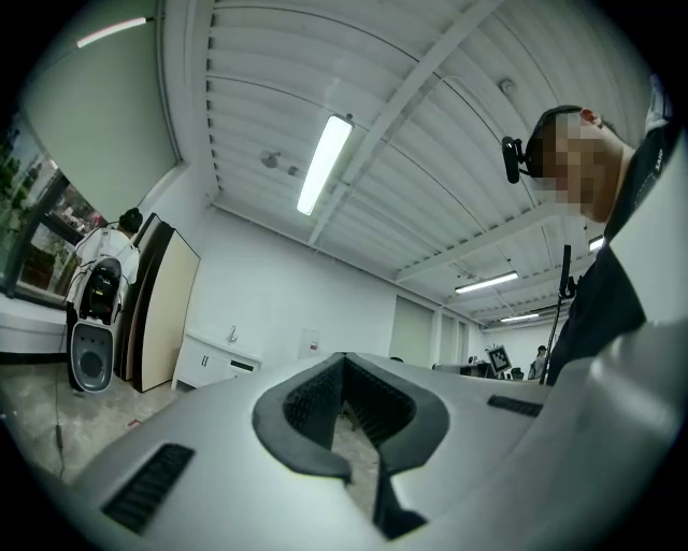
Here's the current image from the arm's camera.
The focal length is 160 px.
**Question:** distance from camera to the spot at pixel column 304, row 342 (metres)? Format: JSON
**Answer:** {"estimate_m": 2.168}

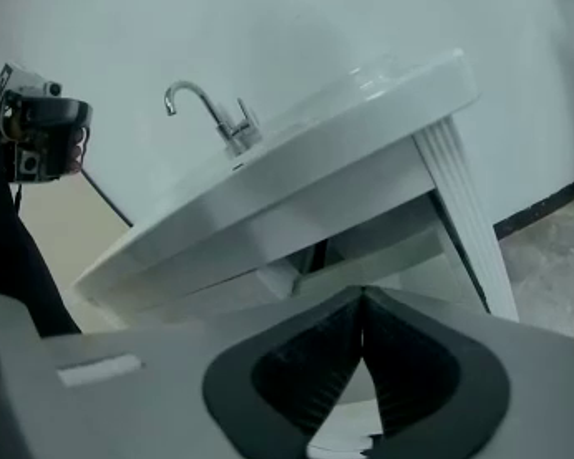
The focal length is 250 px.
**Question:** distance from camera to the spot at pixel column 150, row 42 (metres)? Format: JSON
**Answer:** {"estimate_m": 0.688}

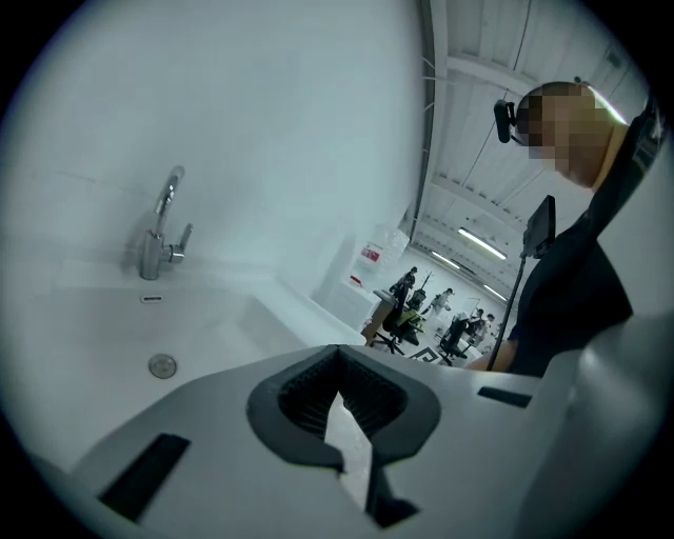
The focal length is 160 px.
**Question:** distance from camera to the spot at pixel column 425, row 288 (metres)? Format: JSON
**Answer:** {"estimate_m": 5.098}

